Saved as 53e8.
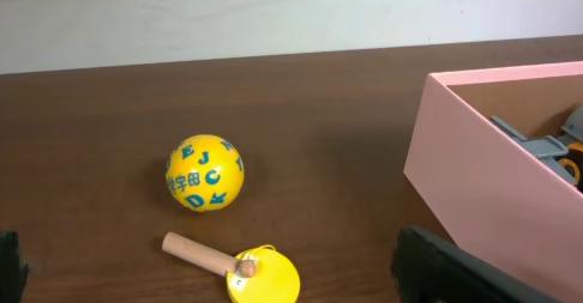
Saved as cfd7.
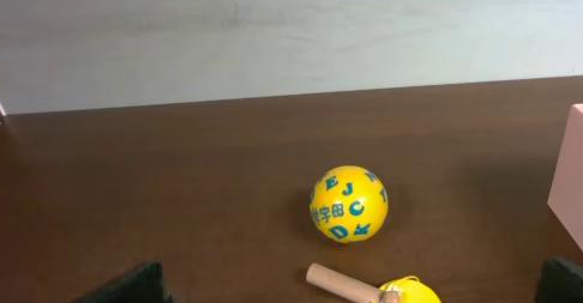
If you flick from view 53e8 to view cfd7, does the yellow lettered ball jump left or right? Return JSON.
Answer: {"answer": "right"}
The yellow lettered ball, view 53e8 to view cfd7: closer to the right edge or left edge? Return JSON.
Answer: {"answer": "right edge"}
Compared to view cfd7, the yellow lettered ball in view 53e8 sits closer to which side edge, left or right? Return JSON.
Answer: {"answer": "left"}
